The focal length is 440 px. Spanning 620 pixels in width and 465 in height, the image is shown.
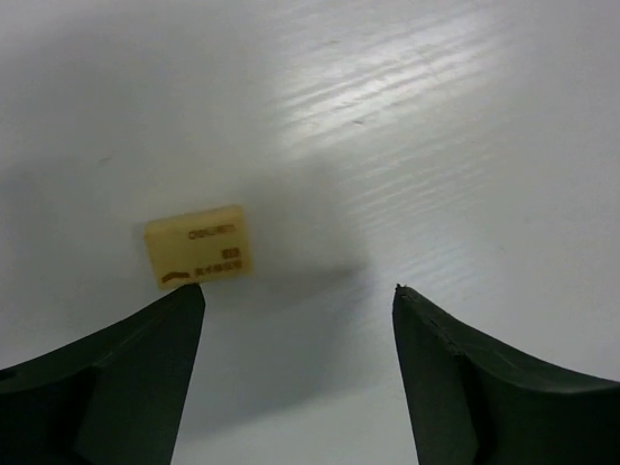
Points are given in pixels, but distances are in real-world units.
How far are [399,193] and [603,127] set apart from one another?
0.271 feet

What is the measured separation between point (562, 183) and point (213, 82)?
134mm

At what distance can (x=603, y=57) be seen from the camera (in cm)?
15.6

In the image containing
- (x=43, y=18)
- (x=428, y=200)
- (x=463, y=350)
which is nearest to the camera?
(x=463, y=350)

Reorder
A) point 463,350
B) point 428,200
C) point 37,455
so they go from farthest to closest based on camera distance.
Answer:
1. point 428,200
2. point 463,350
3. point 37,455

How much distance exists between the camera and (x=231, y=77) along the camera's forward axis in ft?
0.460

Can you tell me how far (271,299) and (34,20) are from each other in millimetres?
114

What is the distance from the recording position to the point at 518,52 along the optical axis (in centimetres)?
15.1

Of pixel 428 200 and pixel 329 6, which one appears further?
pixel 428 200

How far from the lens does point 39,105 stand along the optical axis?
0.134 metres

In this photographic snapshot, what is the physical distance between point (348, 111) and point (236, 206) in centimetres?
5.0

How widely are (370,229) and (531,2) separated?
94 mm

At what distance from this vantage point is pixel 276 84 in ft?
0.468

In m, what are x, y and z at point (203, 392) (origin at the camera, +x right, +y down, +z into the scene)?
(-0.041, 0.063, 0.170)

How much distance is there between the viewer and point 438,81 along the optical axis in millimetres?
150

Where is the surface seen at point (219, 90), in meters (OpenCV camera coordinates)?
(-0.029, -0.045, 0.141)

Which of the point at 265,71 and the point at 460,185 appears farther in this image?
the point at 460,185

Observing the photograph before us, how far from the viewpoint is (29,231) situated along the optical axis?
0.144 metres

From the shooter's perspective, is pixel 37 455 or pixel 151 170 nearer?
pixel 37 455

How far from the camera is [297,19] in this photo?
13.8 centimetres

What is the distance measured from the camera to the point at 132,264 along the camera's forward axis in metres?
0.152

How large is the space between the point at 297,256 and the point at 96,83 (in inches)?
3.36

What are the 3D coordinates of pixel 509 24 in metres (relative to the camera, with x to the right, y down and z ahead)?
(0.068, -0.071, 0.148)
